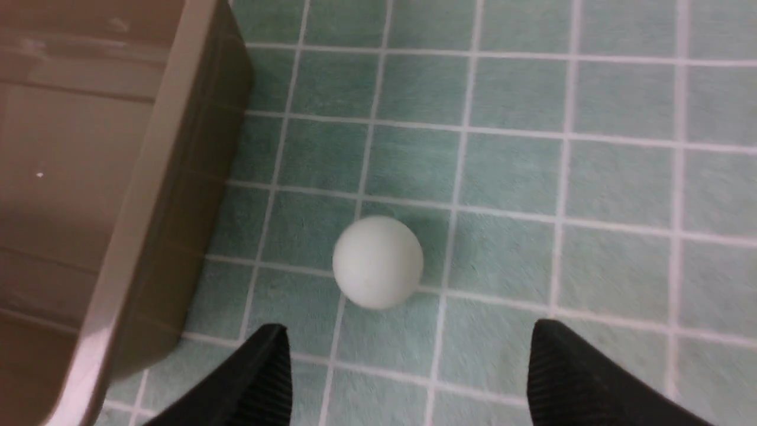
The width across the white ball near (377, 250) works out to 3.9 cm.
